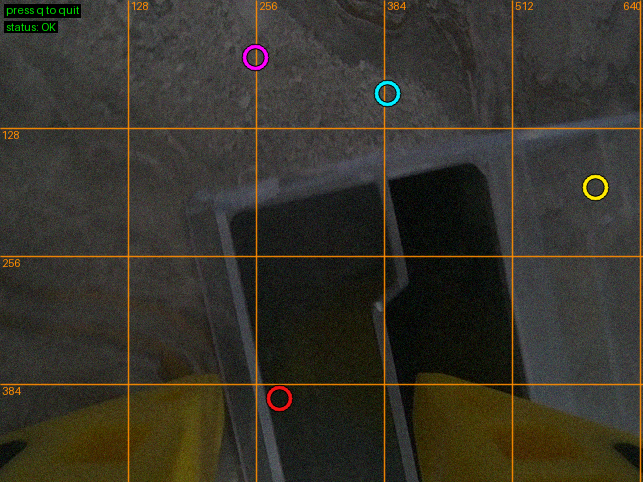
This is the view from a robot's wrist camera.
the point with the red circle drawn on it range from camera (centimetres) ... 11
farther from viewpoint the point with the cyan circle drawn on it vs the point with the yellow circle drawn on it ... point with the yellow circle drawn on it
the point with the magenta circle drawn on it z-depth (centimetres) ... 12
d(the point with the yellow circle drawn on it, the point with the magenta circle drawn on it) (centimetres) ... 21
